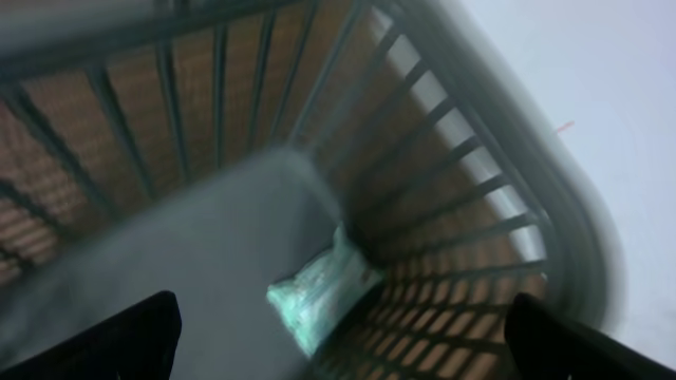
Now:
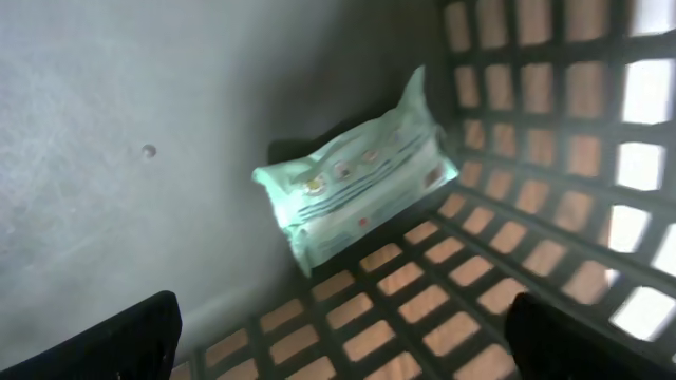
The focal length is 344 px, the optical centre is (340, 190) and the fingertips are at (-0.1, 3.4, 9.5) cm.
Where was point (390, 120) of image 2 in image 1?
[331, 251]
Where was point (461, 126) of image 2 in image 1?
[374, 247]
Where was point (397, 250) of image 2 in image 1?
[368, 328]
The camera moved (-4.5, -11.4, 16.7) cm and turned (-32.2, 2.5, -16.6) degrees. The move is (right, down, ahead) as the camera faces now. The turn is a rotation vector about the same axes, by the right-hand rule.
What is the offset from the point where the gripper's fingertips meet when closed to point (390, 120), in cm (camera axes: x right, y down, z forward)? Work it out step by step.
Match in image 1: (331, 251)
Lens distortion: small
Without the rotation = (331, 251) rotated by (32.2, -2.5, 16.6) degrees = (326, 45)
Parallax in y = 45 - 120 = -75 px
Pixels from centre = 45 - 190 = -145 px
Depth = (focal length * move down - pixels from centre * move ahead) / parallax = (344 * (-11.4) - (-145) * 16.7) / (-75) = (-3921.6 - (-2421.5)) / (-75) = -1500.1 / (-75) = 20.0 cm
Right of the camera = (x - centre x) * depth / focal length = (390 - 340) * 20.0 / 344 = 2.9 cm
Down from the camera = (y - centre y) * depth / focal length = (120 - 190) * 20.0 / 344 = -4.1 cm
Offset = (right, down, depth) - fingertips = (2.9, -4.1, 20.0) - (-0.1, 3.4, 9.5) = (3.0, -7.5, 10.5) cm
Would closing now pinch that exact spot? no
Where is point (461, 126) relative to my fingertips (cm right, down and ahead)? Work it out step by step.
Match in image 1: (374, 247)
Lens distortion: small
Without the rotation = (374, 247) rotated by (32.2, -2.5, 16.6) degrees = (371, 54)
Parallax in x = 371 - 461 = -90 px
Pixels from centre = 371 - 340 = 31 px
Depth = (focal length * move right - pixels from centre * move ahead) / parallax = (344 * (-4.5) - 31 * 16.7) / (-90) = (-1548 - 517.7) / (-90) = -2065.7 / (-90) = 23.0 cm
Right of the camera = (x - centre x) * depth / focal length = (461 - 340) * 23.0 / 344 = 8.1 cm
Down from the camera = (y - centre y) * depth / focal length = (126 - 190) * 23.0 / 344 = -4.3 cm
Offset = (right, down, depth) - fingertips = (8.1, -4.3, 23.0) - (-0.1, 3.4, 9.5) = (8.2, -7.7, 13.5) cm
Would closing now pinch that exact spot? no
